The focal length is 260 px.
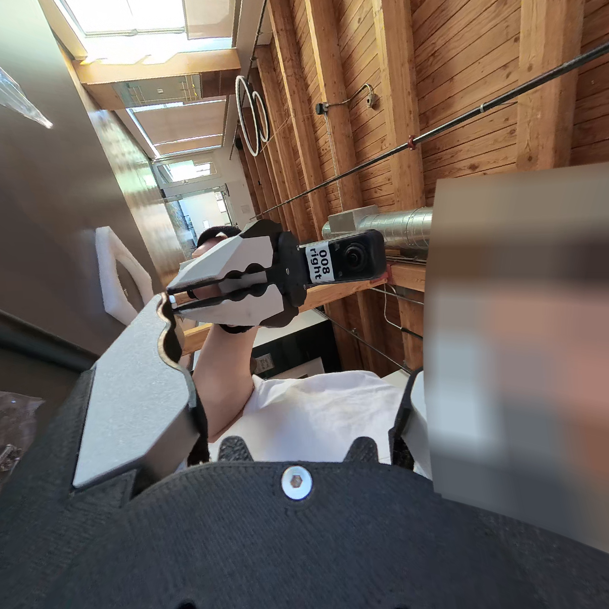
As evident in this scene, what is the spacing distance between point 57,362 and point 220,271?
0.429 feet

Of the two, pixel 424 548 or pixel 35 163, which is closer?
pixel 424 548

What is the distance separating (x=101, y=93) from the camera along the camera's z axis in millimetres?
4643

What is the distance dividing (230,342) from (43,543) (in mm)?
273

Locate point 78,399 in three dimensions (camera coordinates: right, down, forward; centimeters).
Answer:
(-6.3, 2.6, 7.1)

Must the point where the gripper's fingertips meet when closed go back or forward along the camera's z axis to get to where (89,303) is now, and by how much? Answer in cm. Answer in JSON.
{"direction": "forward", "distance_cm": 8.6}

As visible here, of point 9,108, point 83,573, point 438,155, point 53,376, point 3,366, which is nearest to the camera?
point 83,573

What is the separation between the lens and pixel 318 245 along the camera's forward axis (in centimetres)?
25.5

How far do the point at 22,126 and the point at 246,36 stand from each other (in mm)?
6385

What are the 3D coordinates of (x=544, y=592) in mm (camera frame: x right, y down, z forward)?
(38, 46, 41)

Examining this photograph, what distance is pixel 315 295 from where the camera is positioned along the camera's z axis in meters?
2.689

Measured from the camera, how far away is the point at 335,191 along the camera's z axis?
4540 mm

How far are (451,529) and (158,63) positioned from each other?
6.737 m

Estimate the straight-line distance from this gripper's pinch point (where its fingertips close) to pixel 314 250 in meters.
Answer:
0.114

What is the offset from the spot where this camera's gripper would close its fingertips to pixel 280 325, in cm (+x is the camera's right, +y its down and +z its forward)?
(-2.0, 3.2, 6.1)

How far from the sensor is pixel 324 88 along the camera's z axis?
334.5cm

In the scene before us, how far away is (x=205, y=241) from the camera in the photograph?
0.763ft

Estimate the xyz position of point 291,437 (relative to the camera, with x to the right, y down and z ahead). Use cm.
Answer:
(-1.2, 12.4, 23.8)

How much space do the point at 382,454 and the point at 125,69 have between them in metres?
6.730

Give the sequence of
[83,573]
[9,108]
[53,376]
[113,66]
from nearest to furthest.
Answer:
[83,573]
[53,376]
[9,108]
[113,66]

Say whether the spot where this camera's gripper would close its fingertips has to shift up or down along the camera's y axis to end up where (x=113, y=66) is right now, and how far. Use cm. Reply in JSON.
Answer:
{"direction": "up", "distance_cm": 405.8}

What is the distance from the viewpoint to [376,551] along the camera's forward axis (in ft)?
0.137

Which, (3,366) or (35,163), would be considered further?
(35,163)

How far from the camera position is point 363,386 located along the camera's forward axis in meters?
0.322

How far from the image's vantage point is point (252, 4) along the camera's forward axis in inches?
154.64

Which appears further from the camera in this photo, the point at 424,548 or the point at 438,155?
the point at 438,155

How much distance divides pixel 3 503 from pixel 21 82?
402 millimetres
